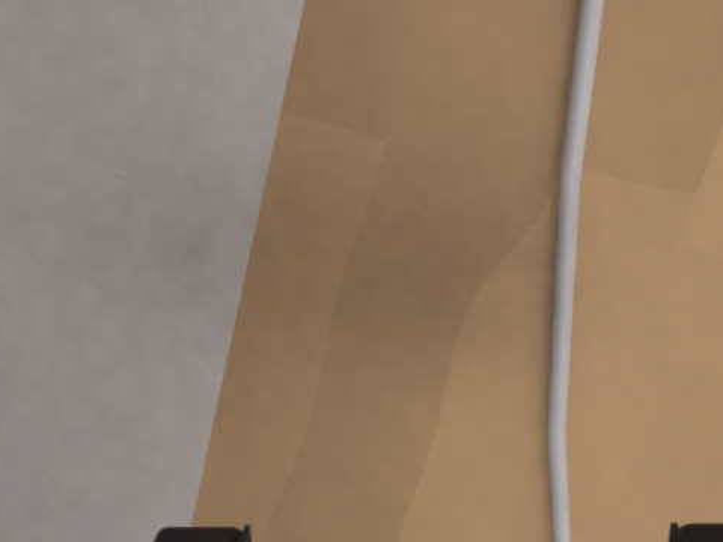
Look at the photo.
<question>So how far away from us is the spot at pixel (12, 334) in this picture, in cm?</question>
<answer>About 21.8 centimetres.</answer>
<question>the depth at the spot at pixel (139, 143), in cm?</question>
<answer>It's about 19.8 centimetres away.</answer>
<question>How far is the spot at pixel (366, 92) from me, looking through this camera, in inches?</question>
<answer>I'd say 7.5 inches.</answer>
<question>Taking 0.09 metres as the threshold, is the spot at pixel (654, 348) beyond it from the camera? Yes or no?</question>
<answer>Yes.</answer>
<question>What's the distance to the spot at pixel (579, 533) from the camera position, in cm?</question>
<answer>That's 23.6 centimetres.</answer>
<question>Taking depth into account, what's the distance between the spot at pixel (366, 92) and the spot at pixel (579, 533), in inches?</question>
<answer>Approximately 6.8 inches.</answer>
